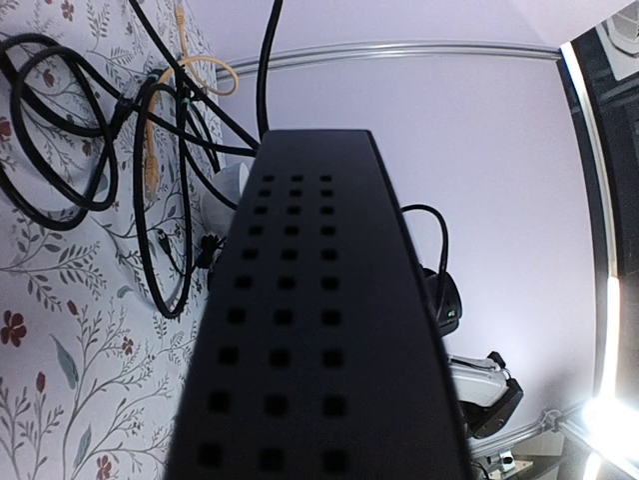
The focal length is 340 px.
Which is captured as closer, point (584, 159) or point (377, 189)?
point (377, 189)

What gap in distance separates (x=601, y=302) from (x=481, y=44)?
201.7 cm

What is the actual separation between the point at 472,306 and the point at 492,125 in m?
0.44

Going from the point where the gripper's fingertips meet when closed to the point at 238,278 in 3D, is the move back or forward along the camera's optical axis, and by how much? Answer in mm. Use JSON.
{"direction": "back", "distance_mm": 49}

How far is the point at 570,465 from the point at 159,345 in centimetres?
99.0

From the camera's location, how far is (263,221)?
0.05 m

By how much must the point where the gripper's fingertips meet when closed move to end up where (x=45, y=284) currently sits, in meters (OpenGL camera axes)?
(-0.139, 0.027, -0.041)

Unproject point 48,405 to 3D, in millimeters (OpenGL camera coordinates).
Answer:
(-129, -82, -114)

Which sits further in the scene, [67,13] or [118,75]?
[118,75]

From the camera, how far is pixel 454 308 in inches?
12.85

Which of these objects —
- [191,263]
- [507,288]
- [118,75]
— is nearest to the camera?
[118,75]

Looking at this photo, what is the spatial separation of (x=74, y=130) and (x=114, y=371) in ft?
0.50

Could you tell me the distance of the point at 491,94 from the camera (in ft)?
2.39

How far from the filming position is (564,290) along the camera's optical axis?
0.74 m

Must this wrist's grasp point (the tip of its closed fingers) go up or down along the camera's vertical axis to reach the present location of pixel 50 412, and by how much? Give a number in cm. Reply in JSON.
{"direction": "down", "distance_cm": 3.4}

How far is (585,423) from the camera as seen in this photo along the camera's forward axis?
0.58m

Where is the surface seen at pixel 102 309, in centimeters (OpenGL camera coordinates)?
(-13.6, -4.7, -18.3)

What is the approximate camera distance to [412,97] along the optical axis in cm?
72.4

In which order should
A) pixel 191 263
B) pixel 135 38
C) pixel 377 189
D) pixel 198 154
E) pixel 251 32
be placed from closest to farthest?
pixel 377 189
pixel 135 38
pixel 191 263
pixel 198 154
pixel 251 32

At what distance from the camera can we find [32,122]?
132 mm

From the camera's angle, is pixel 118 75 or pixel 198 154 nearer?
pixel 118 75

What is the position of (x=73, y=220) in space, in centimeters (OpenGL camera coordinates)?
(-14.1, 0.8, -16.3)

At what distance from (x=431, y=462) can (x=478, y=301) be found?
80.8 cm

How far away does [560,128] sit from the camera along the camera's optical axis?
739 millimetres

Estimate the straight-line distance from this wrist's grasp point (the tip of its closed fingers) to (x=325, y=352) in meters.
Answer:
0.07

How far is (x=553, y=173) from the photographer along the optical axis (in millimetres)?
739

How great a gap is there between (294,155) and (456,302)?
1.018ft
